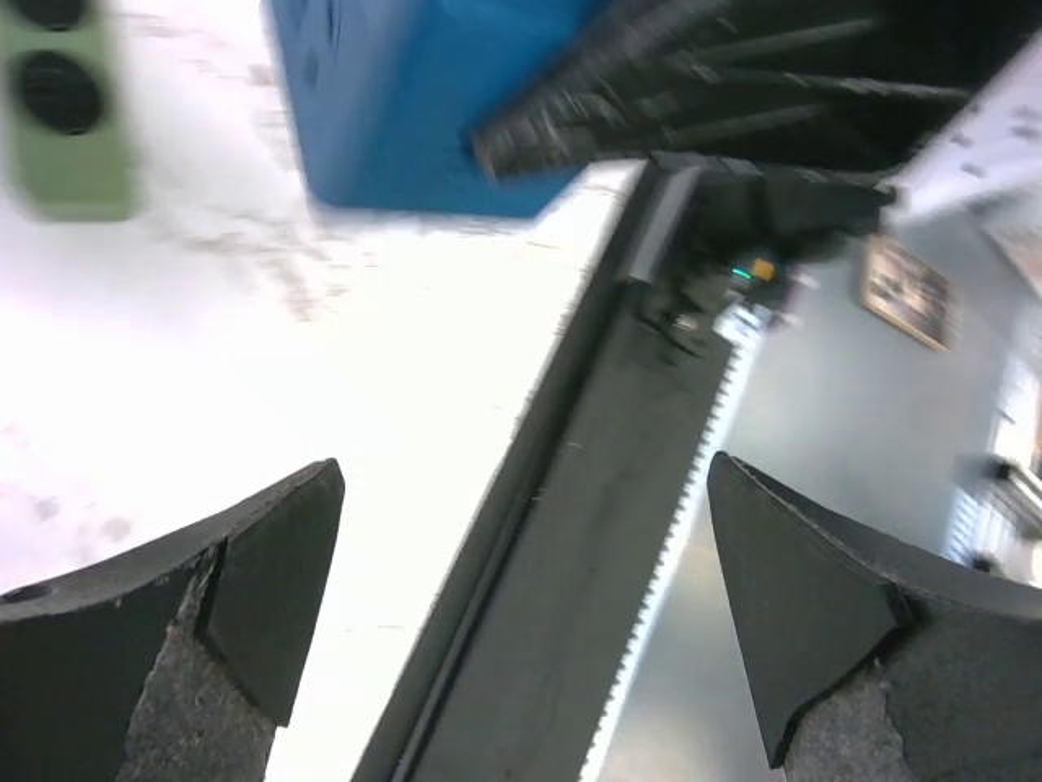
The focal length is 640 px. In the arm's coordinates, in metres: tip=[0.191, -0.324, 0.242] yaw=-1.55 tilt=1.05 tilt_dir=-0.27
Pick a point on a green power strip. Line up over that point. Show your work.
Green power strip: pixel (67, 139)
Spot straight below the gripper: (339, 462)
Error right in the picture ≈ -0.128 m
Error up in the picture ≈ 0.141 m
Picture right, in the arm's axes = (cos(yaw), sin(yaw)) = (cos(-1.55), sin(-1.55)) = (0.021, -1.000)
Picture up, in the arm's axes = (-sin(yaw), cos(yaw)) = (1.000, 0.021)
Move = error right × picture right + error up × picture up = -0.128 × (0.021, -1.000) + 0.141 × (1.000, 0.021) = (0.138, 0.131) m
New position = tip + move = (0.191, -0.324) + (0.138, 0.131) = (0.329, -0.193) m
Distance to move = √(0.138² + 0.131²) = 0.190 m
Lined up before moving (within 0.02 m)? 0.190 ≥ 0.02, so no
